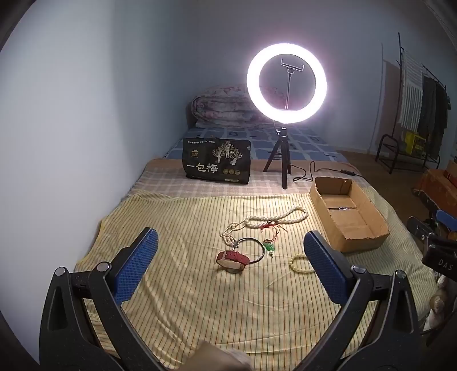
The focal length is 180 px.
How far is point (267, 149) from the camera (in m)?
0.934
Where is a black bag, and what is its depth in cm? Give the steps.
Position in the image: (208, 159)
Opposite edges: (182, 157), (250, 162)
Apparent span = √((250 − 182)² + (162 − 157)²) = 68 px
True span ≈ 23.8 cm
Depth = focal length × true span ÷ apparent span = 180 × 23.8 ÷ 68 = 63.0 cm
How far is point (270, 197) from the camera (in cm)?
52.8
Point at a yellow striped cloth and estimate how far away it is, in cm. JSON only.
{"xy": [270, 312], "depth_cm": 24.4}
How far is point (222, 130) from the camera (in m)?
1.224
